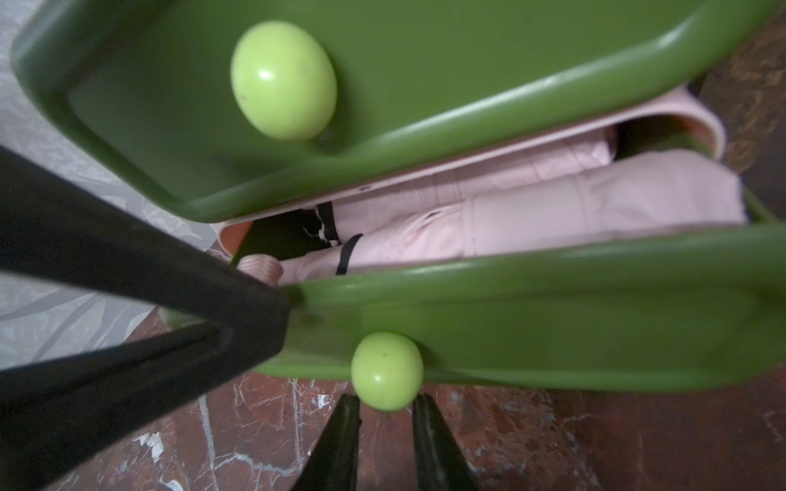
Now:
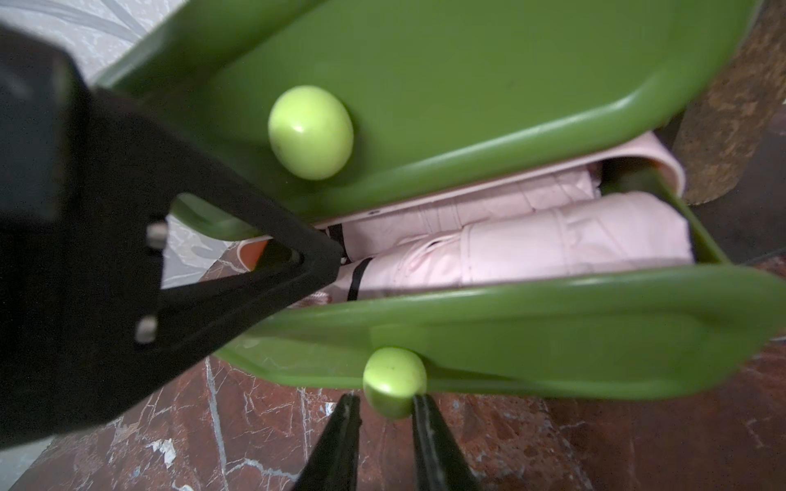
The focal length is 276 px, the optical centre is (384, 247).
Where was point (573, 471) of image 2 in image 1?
[578, 466]
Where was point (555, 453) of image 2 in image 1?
[559, 447]
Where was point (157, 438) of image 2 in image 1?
[145, 432]
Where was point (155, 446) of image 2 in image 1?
[142, 440]
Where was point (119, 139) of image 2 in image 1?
moved
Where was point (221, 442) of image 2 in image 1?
[210, 435]
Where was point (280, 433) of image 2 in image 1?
[271, 426]
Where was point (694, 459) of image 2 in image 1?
[708, 454]
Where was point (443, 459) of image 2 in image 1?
on the gripper
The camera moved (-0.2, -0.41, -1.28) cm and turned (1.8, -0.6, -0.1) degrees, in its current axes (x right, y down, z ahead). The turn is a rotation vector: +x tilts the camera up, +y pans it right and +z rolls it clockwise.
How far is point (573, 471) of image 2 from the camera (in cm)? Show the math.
Match in image 1: (578, 466)
Lens distortion: small, but non-square pixels can throw off triangulation
Depth: about 15.0 cm
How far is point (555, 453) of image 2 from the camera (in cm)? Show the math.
Match in image 1: (559, 447)
Lens distortion: small, but non-square pixels can throw off triangulation
Depth: about 15.7 cm
